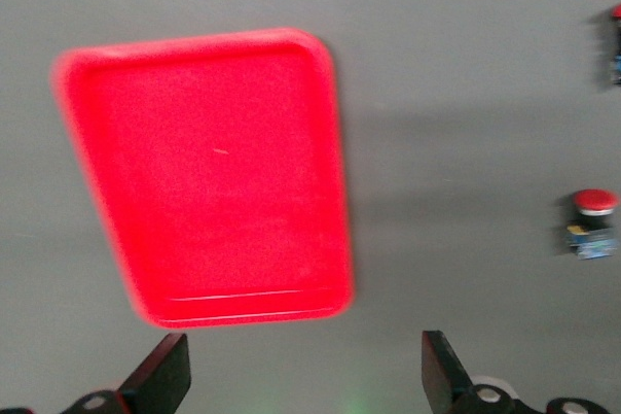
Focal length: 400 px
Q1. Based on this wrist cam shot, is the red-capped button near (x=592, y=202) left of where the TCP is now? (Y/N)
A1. N

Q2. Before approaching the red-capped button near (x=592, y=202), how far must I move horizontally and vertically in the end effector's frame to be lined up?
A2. right 0.302 m and up 0.043 m

